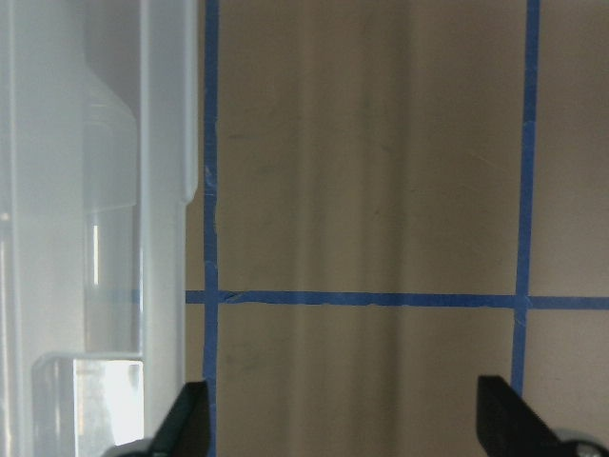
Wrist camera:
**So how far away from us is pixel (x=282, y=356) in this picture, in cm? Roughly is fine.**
The camera is 34 centimeters from pixel (x=282, y=356).

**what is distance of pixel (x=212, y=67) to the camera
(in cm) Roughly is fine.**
32 centimeters.

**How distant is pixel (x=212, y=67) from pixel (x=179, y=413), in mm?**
~264 millimeters

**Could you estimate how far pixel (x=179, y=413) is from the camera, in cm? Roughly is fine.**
I'd say 12 centimeters.

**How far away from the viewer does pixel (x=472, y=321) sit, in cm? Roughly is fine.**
Pixel (x=472, y=321) sits about 34 centimeters away.

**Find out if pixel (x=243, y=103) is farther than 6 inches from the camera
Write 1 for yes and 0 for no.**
1

